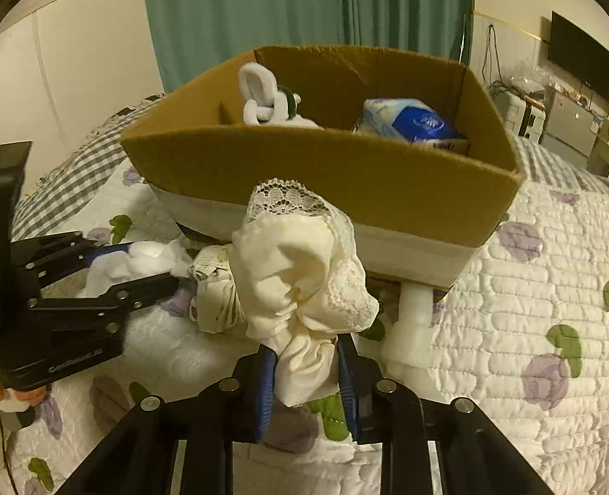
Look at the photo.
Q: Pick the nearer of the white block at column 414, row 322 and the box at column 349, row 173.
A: the box
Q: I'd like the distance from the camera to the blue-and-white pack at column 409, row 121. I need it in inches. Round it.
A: 6 in
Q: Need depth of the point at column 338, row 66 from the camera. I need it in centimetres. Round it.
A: 20 cm
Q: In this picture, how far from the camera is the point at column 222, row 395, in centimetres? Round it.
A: 7 cm
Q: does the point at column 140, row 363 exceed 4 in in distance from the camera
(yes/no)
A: yes
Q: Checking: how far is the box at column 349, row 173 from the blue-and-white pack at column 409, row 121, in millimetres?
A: 89 mm
